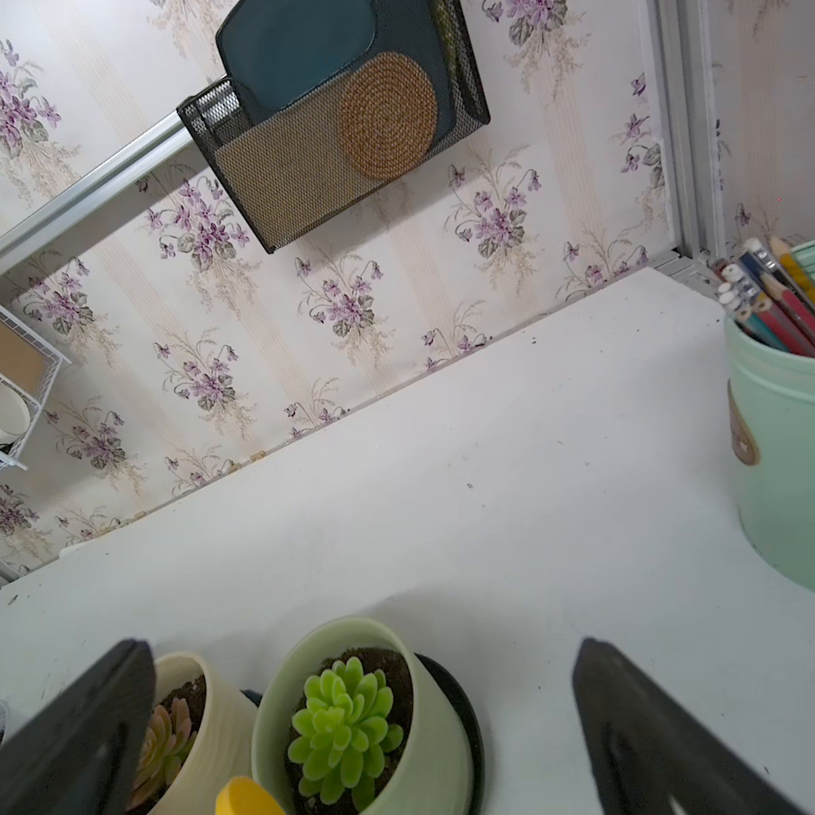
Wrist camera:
**Question:** What's the hand-relative offset to the succulent? (Unit: centimeters)
**Answer:** Left: 0.9cm, down: 15.6cm and forward: 7.9cm.

